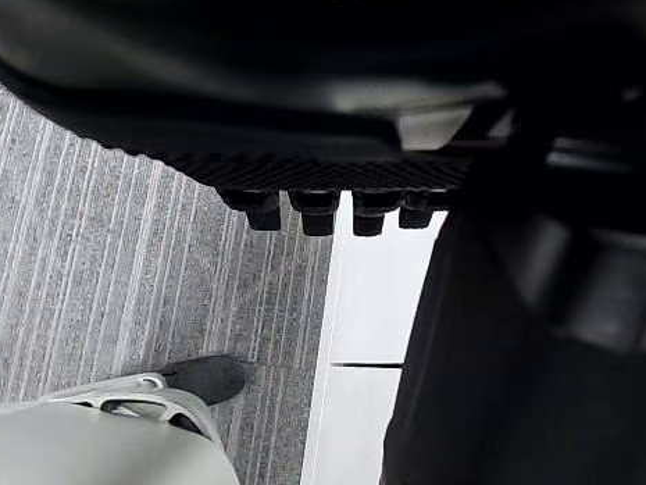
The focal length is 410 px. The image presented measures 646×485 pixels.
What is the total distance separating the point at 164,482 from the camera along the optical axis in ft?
0.624

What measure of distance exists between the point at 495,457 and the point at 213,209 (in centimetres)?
62.5

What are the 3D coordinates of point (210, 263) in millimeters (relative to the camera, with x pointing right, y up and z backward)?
(-165, -31, -621)

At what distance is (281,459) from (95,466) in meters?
0.438

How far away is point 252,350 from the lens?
0.600 m

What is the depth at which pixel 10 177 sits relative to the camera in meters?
0.603

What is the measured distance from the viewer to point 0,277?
1.867 feet

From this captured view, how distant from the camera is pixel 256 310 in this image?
24.22 inches

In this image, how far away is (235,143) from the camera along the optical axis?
0.060 metres

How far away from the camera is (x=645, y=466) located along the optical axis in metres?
0.043

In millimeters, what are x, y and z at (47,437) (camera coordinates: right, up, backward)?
(-135, -96, -200)

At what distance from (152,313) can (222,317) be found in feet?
0.316

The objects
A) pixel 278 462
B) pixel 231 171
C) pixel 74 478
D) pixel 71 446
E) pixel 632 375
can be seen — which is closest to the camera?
pixel 632 375

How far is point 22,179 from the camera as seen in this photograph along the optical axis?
23.80 inches

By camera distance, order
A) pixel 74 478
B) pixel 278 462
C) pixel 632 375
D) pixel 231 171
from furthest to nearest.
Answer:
pixel 278 462 > pixel 74 478 > pixel 231 171 > pixel 632 375

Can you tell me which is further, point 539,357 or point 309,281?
point 309,281

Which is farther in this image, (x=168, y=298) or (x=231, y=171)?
(x=168, y=298)

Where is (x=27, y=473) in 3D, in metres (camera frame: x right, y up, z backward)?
(-0.123, -0.095, -0.167)

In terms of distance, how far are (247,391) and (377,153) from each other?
585 mm

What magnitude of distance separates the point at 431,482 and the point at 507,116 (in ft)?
0.166

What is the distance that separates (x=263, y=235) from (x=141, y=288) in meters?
0.189

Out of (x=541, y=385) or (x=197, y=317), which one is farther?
(x=197, y=317)

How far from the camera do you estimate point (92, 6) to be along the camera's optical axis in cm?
4.7
